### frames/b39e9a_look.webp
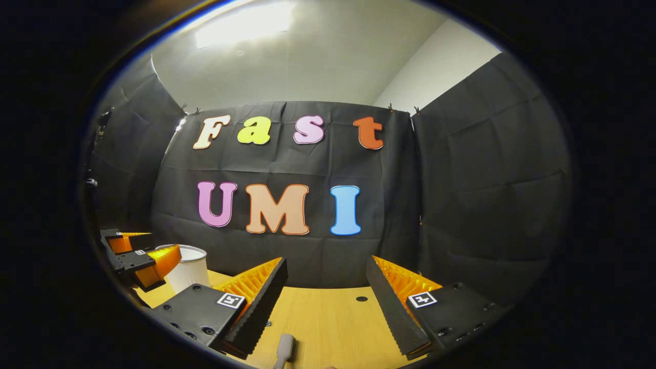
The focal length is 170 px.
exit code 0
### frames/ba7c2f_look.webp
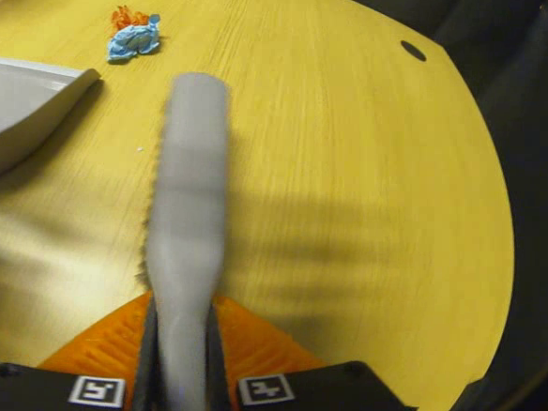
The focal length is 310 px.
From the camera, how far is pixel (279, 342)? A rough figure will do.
Close to 100 millimeters.
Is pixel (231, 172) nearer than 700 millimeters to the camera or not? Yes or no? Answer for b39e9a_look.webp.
no
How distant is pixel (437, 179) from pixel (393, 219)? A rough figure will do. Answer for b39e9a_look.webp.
About 357 millimeters.
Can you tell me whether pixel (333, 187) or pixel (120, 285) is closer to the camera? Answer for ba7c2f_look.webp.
The nearer one is pixel (120, 285).
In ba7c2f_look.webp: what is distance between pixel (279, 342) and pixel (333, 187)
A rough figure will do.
Best guess: 129 millimeters.
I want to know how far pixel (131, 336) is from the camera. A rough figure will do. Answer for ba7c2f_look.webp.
It's 91 millimeters away.
